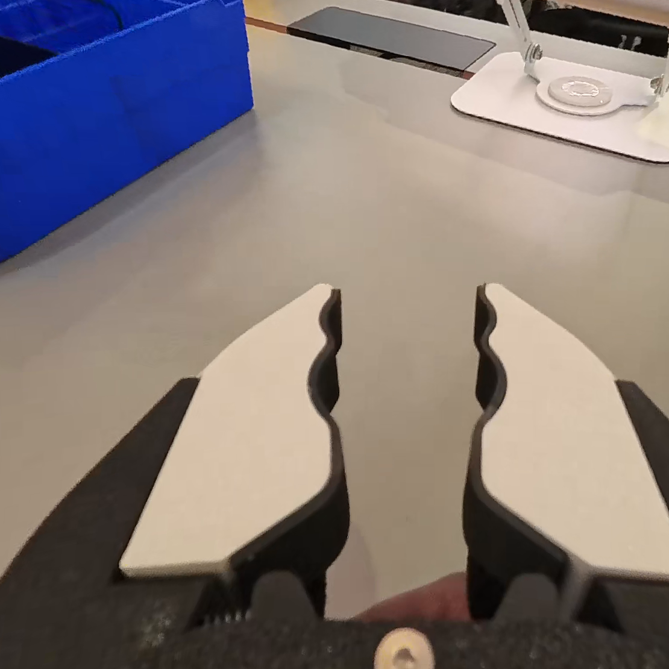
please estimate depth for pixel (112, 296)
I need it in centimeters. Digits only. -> 33.7
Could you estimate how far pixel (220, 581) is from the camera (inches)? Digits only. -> 2.6
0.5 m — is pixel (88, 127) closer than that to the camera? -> Yes
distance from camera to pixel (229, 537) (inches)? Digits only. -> 2.7
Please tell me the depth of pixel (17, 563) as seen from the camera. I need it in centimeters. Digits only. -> 7.0
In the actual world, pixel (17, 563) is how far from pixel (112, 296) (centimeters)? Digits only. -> 28.9
